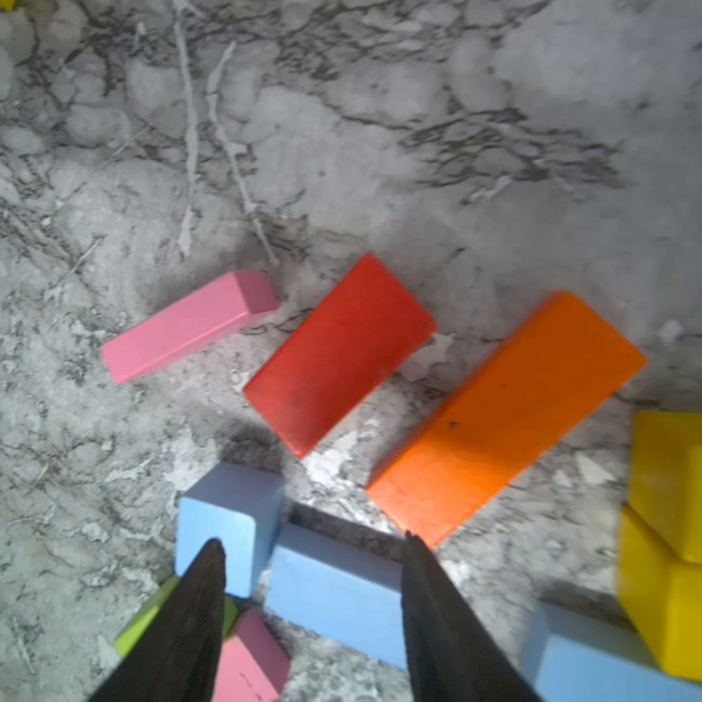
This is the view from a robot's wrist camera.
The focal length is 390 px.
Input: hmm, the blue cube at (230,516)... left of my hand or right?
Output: Hmm, left.
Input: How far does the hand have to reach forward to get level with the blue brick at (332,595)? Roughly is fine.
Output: 3 centimetres forward.
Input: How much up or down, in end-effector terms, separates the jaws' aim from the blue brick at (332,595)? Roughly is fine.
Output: 6 centimetres down.
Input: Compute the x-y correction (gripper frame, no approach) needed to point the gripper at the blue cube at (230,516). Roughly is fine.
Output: Move 3 centimetres left and 3 centimetres down.
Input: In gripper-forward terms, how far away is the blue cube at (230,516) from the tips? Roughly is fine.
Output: Around 4 centimetres to go.
